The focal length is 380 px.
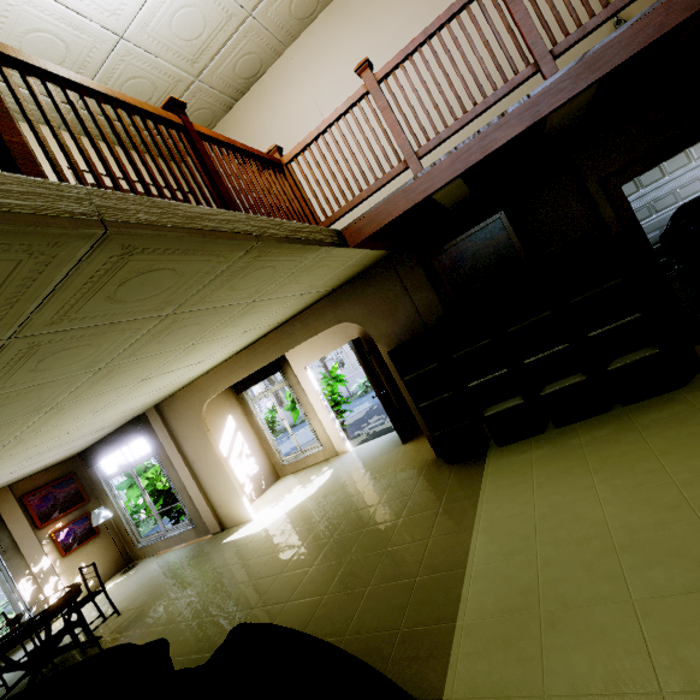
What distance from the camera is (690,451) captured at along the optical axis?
289cm

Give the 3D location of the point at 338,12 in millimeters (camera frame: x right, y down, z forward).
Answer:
(-136, -4131, 4760)

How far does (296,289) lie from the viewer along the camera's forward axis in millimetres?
4269

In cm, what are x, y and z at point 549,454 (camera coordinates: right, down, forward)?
(208, 109, 395)

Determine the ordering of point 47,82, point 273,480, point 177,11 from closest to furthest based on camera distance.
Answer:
point 47,82 → point 177,11 → point 273,480

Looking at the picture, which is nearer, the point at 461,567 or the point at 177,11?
the point at 461,567

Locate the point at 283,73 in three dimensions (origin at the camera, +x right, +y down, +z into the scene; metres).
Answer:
(-0.89, -3.68, 5.20)

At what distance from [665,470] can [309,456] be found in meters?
7.20

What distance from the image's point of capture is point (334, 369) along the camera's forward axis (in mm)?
9977

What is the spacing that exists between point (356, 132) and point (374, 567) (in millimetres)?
5038

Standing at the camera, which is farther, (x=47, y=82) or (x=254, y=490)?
(x=254, y=490)

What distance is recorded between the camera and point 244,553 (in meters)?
5.77

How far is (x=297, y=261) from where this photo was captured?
3.30m

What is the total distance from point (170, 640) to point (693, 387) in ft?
20.3

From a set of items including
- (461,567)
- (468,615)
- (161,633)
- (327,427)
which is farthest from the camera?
(327,427)

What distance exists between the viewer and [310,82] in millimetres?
5076

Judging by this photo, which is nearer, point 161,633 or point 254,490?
point 161,633

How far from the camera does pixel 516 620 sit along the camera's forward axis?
230cm

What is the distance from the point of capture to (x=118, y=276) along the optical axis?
78.1 inches

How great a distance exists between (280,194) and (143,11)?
7.71 feet

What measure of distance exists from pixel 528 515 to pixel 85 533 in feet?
31.1

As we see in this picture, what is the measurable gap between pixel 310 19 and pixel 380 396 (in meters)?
5.45

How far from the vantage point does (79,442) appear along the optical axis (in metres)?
7.18
